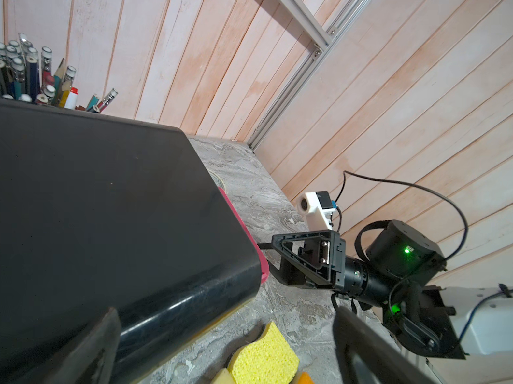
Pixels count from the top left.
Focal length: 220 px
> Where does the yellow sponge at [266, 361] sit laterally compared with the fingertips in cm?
right 5.8 centimeters
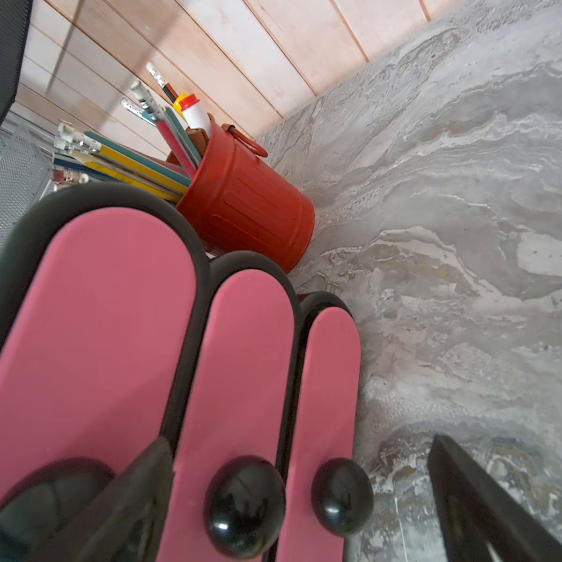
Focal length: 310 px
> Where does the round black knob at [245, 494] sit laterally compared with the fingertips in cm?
left 2.1 centimeters
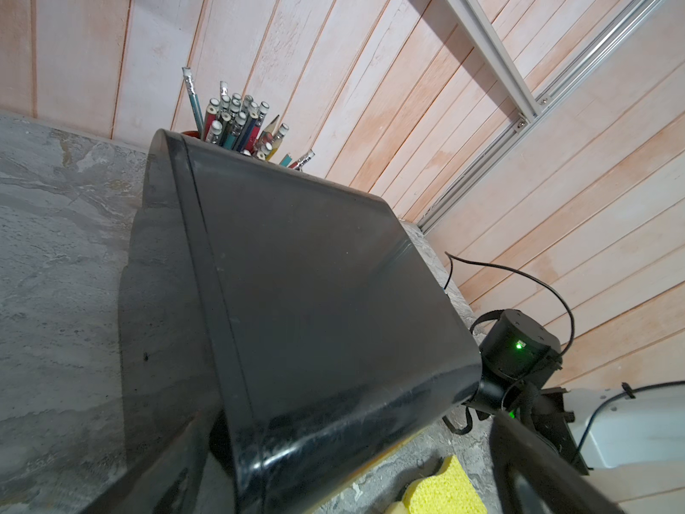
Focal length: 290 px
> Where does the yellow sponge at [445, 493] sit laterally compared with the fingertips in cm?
right 10.7 centimeters
